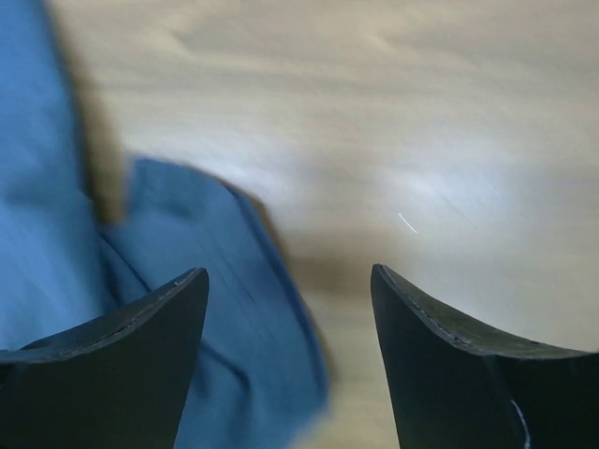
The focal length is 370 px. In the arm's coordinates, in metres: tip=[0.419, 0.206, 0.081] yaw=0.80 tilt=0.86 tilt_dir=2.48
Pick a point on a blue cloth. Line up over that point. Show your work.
Blue cloth: at (69, 270)
Where the gripper would land: (304, 261)
Error right in the image: about -0.121 m
Error up in the image: about -0.003 m
Image right, in the arm's axes = (cos(yaw), sin(yaw)) = (cos(0.80), sin(0.80)) = (0.697, 0.717)
Image up, in the arm's axes = (-sin(yaw), cos(yaw)) = (-0.717, 0.697)
Move = error right * image right + error up * image up = -0.121 * (0.697, 0.717) + (-0.003) * (-0.717, 0.697) = (-0.082, -0.089) m
Goal = tip + move = (0.419, 0.206) + (-0.082, -0.089) = (0.337, 0.117) m
Length of the move = sqrt((-0.082)^2 + (-0.089)^2) = 0.121 m
Lined up before moving (within 0.02 m)? 0.121 >= 0.02, so no
